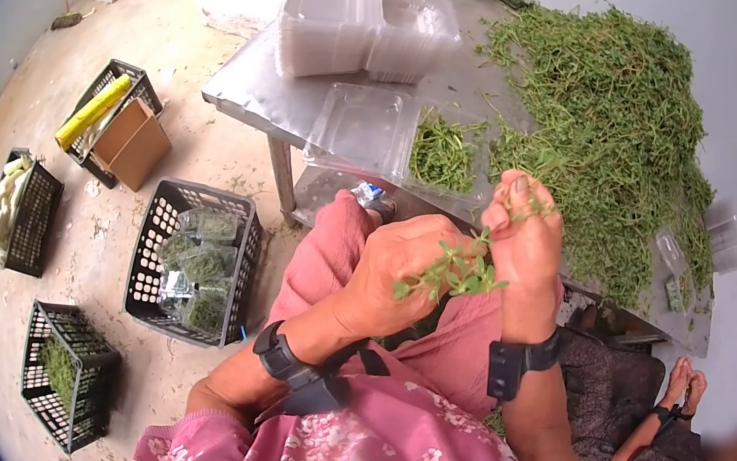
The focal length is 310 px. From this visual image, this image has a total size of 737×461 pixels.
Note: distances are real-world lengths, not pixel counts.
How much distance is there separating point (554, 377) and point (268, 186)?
3.697 ft

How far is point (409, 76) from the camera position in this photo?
414 mm

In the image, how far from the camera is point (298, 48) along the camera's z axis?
1.117ft

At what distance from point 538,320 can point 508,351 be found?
44mm

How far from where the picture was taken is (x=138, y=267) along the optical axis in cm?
79.0

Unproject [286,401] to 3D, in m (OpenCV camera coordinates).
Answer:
(-0.086, 0.167, 0.269)

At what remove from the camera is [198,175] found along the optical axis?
3.726 feet

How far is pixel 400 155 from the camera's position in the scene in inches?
14.40

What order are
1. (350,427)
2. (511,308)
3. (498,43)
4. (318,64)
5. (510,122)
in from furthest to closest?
(498,43), (510,122), (318,64), (511,308), (350,427)

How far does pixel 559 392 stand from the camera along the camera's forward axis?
270 millimetres

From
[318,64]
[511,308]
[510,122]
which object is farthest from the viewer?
[510,122]

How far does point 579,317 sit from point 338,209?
3.759ft

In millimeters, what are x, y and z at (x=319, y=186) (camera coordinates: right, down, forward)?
(-167, -147, 1034)

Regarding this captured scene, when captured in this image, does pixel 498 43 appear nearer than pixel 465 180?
No

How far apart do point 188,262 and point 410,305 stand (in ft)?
2.860

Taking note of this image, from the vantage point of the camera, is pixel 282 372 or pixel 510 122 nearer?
pixel 282 372

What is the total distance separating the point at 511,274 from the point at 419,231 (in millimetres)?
119

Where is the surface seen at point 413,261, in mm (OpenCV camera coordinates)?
(29, 21, 202)

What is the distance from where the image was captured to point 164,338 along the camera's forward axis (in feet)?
3.108

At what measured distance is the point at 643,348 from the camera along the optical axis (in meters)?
1.066

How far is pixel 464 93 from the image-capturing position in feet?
1.524

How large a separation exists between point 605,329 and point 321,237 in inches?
66.92

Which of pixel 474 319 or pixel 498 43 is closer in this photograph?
pixel 474 319
